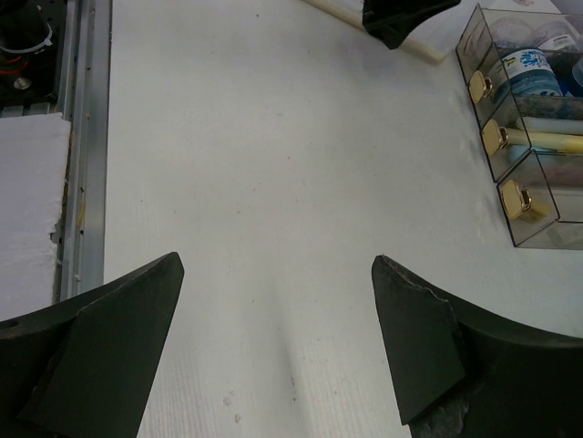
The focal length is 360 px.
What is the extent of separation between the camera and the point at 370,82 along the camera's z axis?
0.473 metres

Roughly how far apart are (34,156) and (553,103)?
23.02 inches

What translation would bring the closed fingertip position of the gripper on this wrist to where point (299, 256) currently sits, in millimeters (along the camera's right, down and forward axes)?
(14, 15, 203)

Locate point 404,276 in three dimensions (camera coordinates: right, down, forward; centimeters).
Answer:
(3.7, 1.7, 11.7)

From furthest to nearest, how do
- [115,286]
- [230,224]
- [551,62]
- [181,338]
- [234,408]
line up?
1. [551,62]
2. [230,224]
3. [181,338]
4. [234,408]
5. [115,286]

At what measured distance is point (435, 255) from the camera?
0.361m

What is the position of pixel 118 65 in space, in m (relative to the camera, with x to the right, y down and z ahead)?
(-0.226, -0.208, 0.463)

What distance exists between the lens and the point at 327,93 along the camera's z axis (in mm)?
460

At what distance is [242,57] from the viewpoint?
19.02 inches

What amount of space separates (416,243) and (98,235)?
1.058 ft

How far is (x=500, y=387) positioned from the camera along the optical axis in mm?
60

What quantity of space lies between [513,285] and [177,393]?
32.9 centimetres

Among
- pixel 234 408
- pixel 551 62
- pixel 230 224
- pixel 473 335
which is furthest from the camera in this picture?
pixel 551 62

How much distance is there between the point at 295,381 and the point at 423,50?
46.6cm

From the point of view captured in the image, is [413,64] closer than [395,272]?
No

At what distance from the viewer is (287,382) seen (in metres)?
0.299

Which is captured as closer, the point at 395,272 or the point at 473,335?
the point at 473,335

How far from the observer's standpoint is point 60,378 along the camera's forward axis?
7.2 cm

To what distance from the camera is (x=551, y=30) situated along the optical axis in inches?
18.05

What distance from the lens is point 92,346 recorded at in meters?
0.084

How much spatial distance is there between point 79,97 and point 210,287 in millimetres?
308

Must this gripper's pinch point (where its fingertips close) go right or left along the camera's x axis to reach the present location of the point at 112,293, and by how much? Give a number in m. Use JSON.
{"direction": "left", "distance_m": 0.044}

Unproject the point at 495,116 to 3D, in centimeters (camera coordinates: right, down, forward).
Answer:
(23.7, -12.6, 41.2)

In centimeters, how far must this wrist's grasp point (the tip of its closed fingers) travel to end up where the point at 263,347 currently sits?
18.6

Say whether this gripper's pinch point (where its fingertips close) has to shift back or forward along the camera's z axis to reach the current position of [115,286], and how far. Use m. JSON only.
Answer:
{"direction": "back", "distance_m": 0.043}

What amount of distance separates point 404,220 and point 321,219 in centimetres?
8.8
